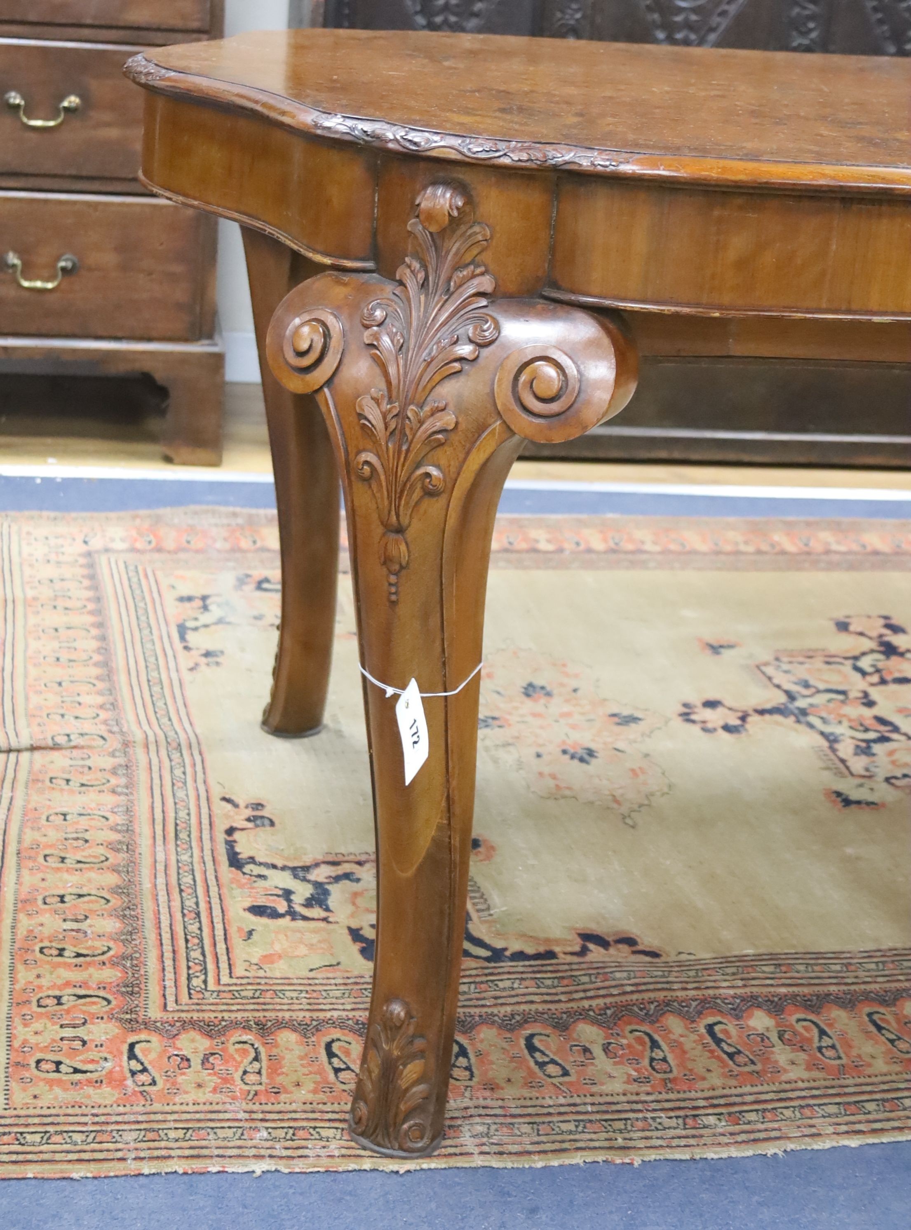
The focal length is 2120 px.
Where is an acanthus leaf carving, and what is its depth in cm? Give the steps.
Pixel: (421, 364)
Endpoints: (391, 600), (457, 187)
Apparent span = √((457 − 391)² + (600 − 187)²) = 418 px
Real span ≈ 28.1 cm
Distance = focal length × real span / apparent span = 2120 × 28.1 / 418 = 142.5 cm
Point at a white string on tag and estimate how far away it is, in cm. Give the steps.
Pixel: (419, 694)
Endpoints: (365, 678), (470, 681)
Apparent span = √((470 − 365)² + (681 − 678)²) = 105 px
Real span ≈ 7.5 cm
Distance = focal length × real span / apparent span = 2120 × 7.5 / 105 = 151.4 cm
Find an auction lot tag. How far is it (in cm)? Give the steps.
Pixel: (412, 730)
Endpoints: (409, 784), (412, 679)
Apparent span = √((412 − 409)² + (784 − 679)²) = 105 px
Real span ≈ 7.5 cm
Distance = focal length × real span / apparent span = 2120 × 7.5 / 105 = 151.4 cm
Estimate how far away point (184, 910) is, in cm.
186.2
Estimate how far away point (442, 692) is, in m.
1.511
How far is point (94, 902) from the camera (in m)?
1.861
